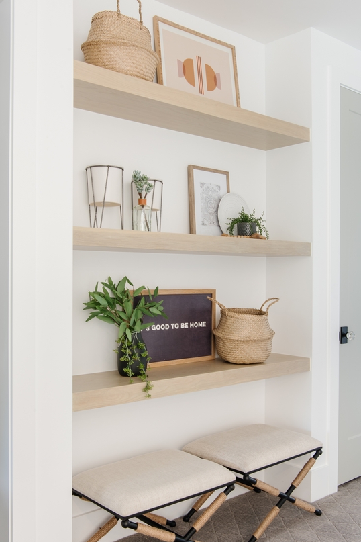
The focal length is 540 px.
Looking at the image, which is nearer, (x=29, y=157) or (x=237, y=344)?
(x=29, y=157)

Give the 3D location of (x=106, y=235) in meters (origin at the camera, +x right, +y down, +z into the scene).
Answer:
(-0.28, -0.14, 2.07)

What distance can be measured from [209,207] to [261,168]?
54 centimetres

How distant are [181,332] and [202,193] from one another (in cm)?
72

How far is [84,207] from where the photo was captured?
2378mm

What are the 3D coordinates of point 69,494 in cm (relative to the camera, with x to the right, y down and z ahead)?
(-40, 80, 192)

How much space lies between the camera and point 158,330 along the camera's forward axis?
2582mm

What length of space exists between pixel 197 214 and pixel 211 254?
0.77 ft

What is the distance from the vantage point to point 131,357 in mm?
2281

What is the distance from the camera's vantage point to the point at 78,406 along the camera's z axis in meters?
2.00

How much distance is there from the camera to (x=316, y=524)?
101 inches

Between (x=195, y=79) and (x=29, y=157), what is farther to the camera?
(x=195, y=79)

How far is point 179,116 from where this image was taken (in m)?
2.46

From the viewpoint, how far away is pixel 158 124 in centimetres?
261

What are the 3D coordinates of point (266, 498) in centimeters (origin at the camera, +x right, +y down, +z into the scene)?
(47, 124, 289)

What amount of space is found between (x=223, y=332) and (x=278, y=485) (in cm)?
99

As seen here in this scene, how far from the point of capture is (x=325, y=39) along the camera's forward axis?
3.00 m

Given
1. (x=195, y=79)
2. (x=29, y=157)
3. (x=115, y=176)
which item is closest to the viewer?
(x=29, y=157)

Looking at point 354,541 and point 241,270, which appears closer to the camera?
point 354,541

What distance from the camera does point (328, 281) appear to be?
2985 mm

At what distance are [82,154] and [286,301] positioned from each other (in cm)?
139

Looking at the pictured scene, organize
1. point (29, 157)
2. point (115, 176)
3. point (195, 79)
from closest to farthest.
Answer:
1. point (29, 157)
2. point (115, 176)
3. point (195, 79)

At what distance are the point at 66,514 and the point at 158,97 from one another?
64.8 inches
